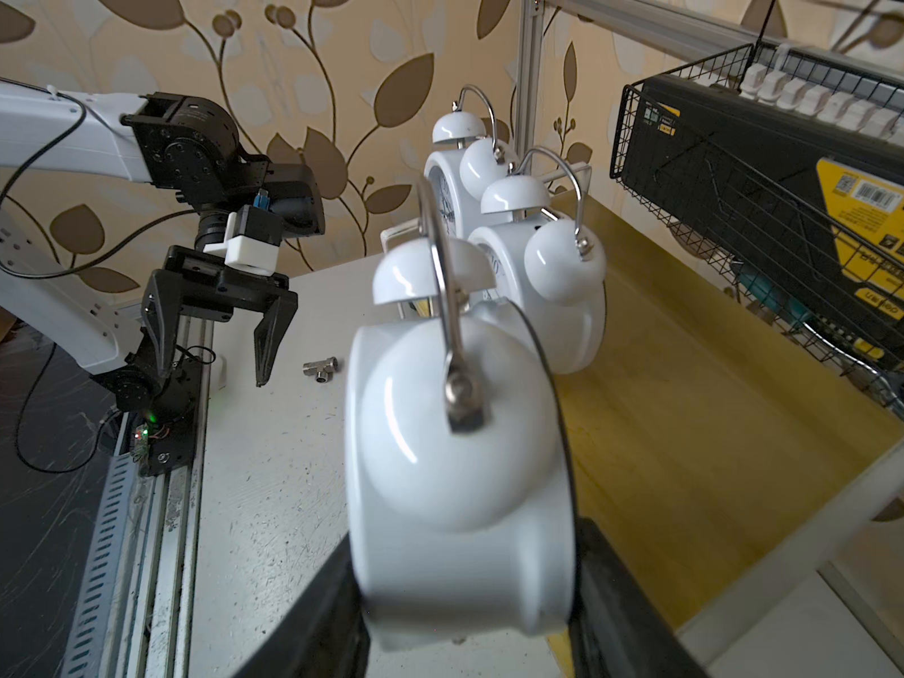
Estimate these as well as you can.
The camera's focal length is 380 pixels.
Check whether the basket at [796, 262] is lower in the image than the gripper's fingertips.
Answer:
no
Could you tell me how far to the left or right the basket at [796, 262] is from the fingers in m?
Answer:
0.222 meters to the right
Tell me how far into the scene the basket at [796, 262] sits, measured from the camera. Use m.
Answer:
0.257 meters
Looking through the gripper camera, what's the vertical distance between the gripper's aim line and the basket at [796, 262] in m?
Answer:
0.012 meters up
